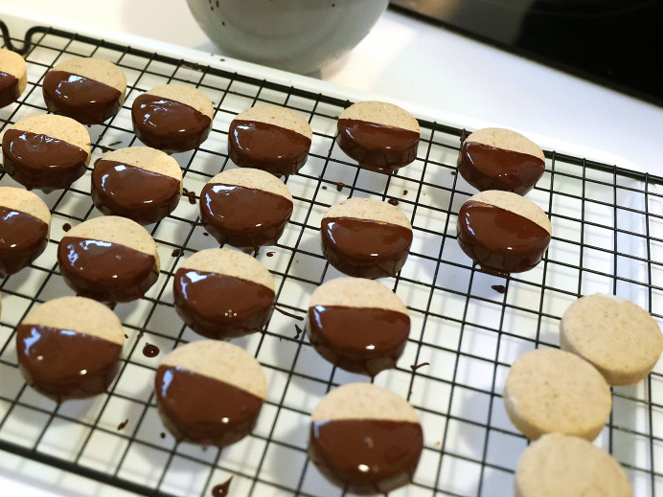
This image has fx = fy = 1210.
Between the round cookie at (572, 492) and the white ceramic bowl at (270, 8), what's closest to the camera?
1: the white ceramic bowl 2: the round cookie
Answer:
2
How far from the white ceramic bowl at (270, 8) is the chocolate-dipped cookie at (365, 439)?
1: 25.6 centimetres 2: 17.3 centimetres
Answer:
1
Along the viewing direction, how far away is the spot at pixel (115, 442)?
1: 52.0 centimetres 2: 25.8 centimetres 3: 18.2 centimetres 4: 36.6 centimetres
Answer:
1
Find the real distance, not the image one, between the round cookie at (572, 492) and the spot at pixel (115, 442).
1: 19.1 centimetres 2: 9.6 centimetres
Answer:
1
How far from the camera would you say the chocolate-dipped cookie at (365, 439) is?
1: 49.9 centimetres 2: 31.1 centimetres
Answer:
1
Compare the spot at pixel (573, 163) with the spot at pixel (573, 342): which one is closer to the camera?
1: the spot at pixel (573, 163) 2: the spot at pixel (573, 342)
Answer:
2
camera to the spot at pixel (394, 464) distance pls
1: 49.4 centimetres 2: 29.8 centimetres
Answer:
1
